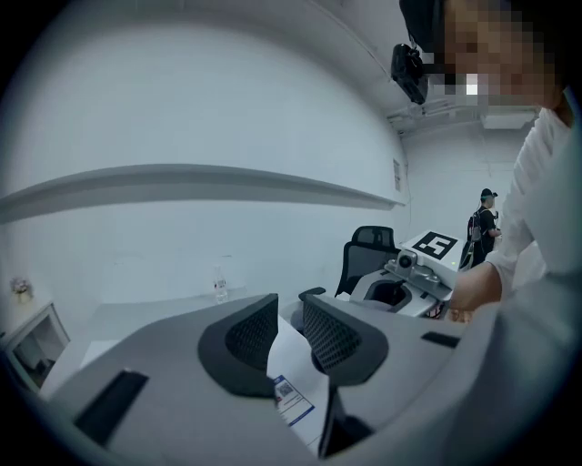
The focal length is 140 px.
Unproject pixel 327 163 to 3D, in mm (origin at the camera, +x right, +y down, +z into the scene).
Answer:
(288, -543, 1002)

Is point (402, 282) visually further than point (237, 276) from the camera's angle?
No

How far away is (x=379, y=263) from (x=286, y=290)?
2.431ft

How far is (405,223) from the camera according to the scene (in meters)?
2.424

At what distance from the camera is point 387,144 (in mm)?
1716

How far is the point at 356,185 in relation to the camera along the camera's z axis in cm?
123.2

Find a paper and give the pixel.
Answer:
(294,377)

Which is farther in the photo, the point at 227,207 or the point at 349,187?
the point at 349,187

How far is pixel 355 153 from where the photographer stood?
120.5 cm

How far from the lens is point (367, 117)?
4.501 ft

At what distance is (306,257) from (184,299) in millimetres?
941

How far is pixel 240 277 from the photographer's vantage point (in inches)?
33.89

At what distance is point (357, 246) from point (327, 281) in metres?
0.492

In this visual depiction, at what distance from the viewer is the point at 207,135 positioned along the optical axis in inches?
21.83

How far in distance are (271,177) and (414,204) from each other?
304.3 centimetres

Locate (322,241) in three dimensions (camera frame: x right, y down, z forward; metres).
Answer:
(0.282, 0.088, 1.227)

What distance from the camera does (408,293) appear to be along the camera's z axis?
121 mm
